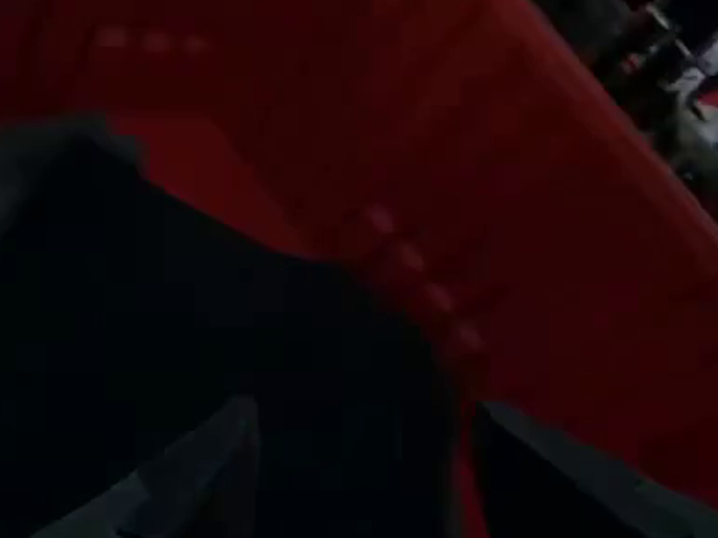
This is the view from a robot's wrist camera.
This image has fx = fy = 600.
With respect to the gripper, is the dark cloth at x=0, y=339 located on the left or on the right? From what I can see, left.
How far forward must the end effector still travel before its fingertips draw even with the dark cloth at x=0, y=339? 82 mm ahead.
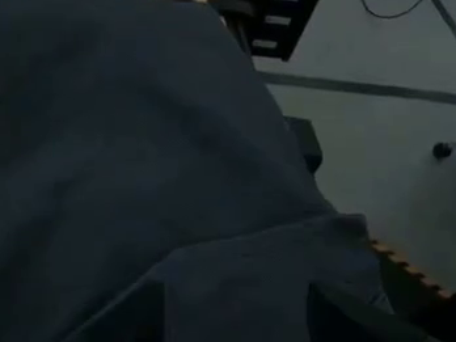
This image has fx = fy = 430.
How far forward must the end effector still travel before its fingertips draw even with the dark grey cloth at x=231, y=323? 38 mm ahead.
